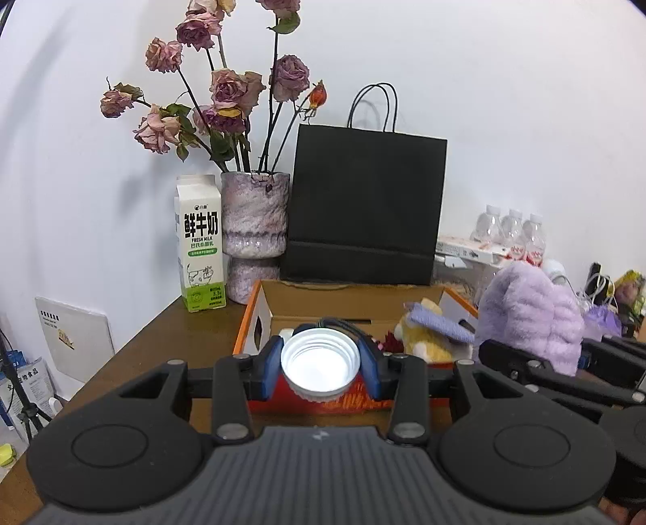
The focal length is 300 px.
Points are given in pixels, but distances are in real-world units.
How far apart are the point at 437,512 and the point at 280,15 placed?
1.442ft

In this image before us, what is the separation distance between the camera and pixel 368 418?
29.1 centimetres

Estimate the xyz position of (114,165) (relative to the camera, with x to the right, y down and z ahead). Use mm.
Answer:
(-513, -258, 589)

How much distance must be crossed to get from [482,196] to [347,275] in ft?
1.137

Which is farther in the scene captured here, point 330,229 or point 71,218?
point 71,218

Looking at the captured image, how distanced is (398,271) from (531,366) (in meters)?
0.391

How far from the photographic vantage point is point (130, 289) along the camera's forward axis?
2.244 feet

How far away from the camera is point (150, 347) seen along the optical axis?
378 mm

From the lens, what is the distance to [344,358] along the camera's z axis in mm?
138

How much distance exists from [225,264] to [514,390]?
54.1 centimetres

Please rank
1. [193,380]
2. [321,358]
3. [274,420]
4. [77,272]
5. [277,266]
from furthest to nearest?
[77,272], [277,266], [274,420], [321,358], [193,380]

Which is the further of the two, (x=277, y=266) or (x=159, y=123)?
(x=277, y=266)

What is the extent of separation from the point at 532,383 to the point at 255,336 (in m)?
0.311

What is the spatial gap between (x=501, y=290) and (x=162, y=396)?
174 millimetres

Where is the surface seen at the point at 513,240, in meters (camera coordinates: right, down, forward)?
(0.419, -0.064, 0.559)

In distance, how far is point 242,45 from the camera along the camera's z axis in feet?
1.636

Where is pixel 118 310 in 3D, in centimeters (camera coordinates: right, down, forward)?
(-57.2, 11.5, 70.7)

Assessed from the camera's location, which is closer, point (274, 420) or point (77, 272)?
point (274, 420)

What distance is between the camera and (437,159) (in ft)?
1.446

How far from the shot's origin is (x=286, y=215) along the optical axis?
0.523 metres

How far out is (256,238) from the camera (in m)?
0.495

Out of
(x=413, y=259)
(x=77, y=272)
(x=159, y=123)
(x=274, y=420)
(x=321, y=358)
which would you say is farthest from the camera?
(x=77, y=272)

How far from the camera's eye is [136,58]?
0.503m
